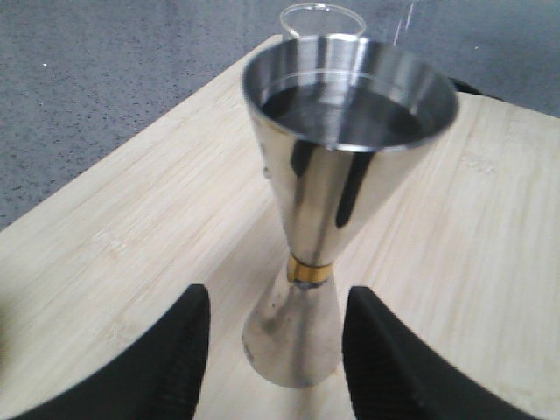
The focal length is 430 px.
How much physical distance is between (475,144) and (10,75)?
0.34 m

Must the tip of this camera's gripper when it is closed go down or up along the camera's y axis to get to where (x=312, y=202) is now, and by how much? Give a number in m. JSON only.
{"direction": "up", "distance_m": 0.031}

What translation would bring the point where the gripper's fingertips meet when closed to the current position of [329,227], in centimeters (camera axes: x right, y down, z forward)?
(1.2, -2.5, -1.2)

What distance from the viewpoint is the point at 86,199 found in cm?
22.1

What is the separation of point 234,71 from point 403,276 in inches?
7.97

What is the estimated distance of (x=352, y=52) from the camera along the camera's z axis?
0.11m

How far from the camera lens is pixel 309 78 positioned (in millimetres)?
109

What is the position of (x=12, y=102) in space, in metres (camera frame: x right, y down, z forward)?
(-0.188, -0.063, 0.306)

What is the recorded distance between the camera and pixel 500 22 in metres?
0.48

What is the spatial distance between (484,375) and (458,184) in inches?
4.47

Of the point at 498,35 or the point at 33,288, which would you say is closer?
the point at 33,288

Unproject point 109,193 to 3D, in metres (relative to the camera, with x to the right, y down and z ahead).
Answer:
(-0.089, 0.001, 0.225)

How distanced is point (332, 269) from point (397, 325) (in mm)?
44

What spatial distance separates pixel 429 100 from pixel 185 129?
195 mm

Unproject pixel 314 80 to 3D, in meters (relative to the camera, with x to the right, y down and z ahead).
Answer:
(0.009, -0.028, 0.109)

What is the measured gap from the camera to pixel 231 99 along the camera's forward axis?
299mm

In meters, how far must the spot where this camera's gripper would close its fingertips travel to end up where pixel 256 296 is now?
0.07

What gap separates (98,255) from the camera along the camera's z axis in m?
0.20

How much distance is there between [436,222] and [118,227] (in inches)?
6.36

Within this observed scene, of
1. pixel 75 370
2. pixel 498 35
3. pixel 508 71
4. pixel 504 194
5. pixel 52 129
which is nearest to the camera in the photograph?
pixel 75 370

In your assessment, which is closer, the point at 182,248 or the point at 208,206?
the point at 182,248

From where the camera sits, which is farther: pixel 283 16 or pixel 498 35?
pixel 498 35

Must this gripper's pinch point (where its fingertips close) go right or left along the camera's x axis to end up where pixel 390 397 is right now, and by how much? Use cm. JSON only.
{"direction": "right", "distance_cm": 2.0}

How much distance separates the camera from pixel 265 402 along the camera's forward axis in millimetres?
157

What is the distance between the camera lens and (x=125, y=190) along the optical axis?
22.9 centimetres

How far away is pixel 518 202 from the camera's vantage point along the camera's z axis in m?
0.24

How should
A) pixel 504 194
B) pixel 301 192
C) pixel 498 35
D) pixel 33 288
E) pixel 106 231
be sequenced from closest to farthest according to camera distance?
pixel 301 192, pixel 33 288, pixel 106 231, pixel 504 194, pixel 498 35
